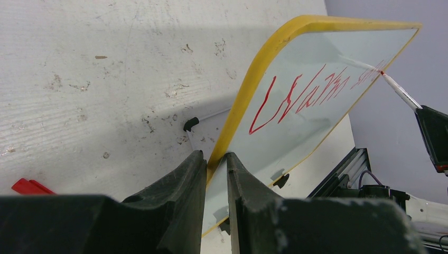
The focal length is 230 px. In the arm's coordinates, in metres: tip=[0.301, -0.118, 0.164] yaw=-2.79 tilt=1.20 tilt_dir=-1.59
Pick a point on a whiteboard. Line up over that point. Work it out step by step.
Whiteboard: pixel (305, 83)
Going straight down, the gripper lands at: (214, 156)
Error right in the image ~ 0.045 m
Error up in the image ~ 0.051 m
Image right, in the arm's axes = (cos(yaw), sin(yaw)) = (cos(-2.79), sin(-2.79)) = (-0.939, -0.344)
Image up, in the arm's axes = (-sin(yaw), cos(yaw)) = (0.344, -0.939)
Move = error right * image right + error up * image up = 0.045 * (-0.939, -0.344) + 0.051 * (0.344, -0.939) = (-0.025, -0.063) m
New position = tip + move = (0.301, -0.118) + (-0.025, -0.063) = (0.276, -0.181) m
Length of the move = sqrt((-0.025)**2 + (-0.063)**2) = 0.068 m
Lined up before moving (within 0.02 m)? 0.068 >= 0.02, so no
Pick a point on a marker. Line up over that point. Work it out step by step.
Marker: pixel (403, 94)
Going straight down, the gripper lands at: (214, 156)
Error right in the image ~ 0.324 m
Error up in the image ~ 0.104 m
Image right, in the arm's axes = (cos(yaw), sin(yaw)) = (cos(-2.79), sin(-2.79)) = (-0.939, -0.344)
Image up, in the arm's axes = (-sin(yaw), cos(yaw)) = (0.344, -0.939)
Move = error right * image right + error up * image up = 0.324 * (-0.939, -0.344) + 0.104 * (0.344, -0.939) = (-0.268, -0.209) m
New position = tip + move = (0.301, -0.118) + (-0.268, -0.209) = (0.033, -0.327) m
Length of the move = sqrt((-0.268)**2 + (-0.209)**2) = 0.340 m
Lined up before moving (within 0.02 m)? 0.340 >= 0.02, so no
